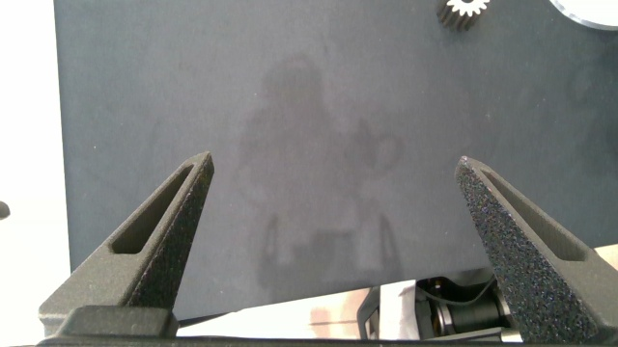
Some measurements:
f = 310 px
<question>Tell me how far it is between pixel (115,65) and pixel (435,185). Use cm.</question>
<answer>Roughly 36.5 centimetres in a straight line.</answer>
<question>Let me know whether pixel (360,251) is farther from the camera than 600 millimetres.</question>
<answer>no</answer>
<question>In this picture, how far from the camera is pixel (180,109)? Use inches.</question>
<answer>About 13.1 inches from the camera.</answer>
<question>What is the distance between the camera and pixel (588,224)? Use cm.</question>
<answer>About 29.8 centimetres from the camera.</answer>
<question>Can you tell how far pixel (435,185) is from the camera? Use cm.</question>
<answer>Somewhere near 31.0 centimetres.</answer>
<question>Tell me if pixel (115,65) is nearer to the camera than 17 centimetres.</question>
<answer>no</answer>
